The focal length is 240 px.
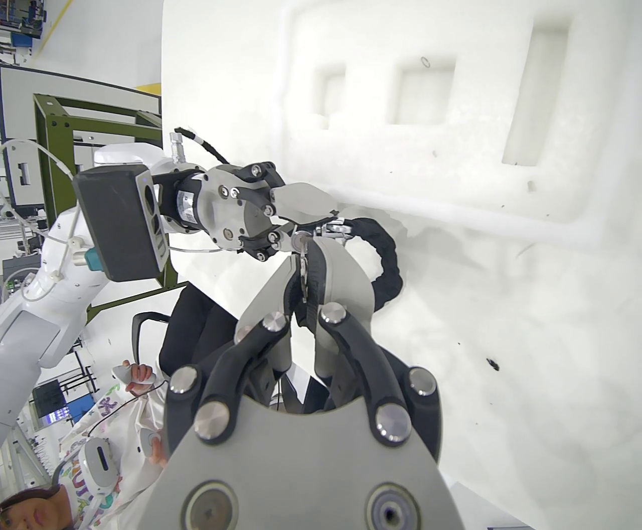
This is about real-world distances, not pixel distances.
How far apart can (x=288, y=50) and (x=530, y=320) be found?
1.197 feet

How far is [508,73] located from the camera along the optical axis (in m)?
0.15

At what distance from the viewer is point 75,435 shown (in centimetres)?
68.7

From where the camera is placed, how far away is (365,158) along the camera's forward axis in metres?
0.23

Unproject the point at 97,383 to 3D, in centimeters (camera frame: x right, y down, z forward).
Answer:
(-401.0, 237.3, 425.8)

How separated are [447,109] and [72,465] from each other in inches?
46.41

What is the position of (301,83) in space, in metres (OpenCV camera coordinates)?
(-0.011, -0.187, 0.252)

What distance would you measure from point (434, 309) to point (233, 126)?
380mm

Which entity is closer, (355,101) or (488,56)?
(488,56)

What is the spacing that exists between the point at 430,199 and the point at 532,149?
7.7 cm

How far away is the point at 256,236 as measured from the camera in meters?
0.21

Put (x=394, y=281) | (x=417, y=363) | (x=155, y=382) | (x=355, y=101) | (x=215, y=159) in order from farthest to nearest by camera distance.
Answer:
(x=155, y=382) > (x=215, y=159) > (x=417, y=363) > (x=394, y=281) > (x=355, y=101)

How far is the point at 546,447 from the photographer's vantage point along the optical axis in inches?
8.47

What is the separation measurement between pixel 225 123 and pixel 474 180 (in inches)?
14.34

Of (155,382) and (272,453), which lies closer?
(272,453)

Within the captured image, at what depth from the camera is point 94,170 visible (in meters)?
0.12

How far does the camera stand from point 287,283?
0.11 m

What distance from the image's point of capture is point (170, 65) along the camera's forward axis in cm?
42.9

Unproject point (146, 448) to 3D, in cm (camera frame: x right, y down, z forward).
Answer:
(-47.5, 55.5, 65.1)

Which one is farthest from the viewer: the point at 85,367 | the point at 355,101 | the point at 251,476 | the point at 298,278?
the point at 85,367

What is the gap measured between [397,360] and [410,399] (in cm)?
1.4

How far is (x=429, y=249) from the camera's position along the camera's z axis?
0.804ft
